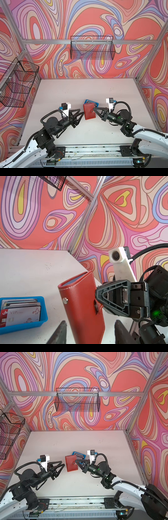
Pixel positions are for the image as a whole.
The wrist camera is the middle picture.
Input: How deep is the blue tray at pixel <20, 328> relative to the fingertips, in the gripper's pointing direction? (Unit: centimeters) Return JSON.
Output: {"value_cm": 13.8}
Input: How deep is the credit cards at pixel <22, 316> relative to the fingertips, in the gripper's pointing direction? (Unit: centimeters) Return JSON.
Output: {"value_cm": 15.9}
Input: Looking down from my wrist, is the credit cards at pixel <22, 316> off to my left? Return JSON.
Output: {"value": true}
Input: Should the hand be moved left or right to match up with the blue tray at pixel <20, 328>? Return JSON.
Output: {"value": "left"}
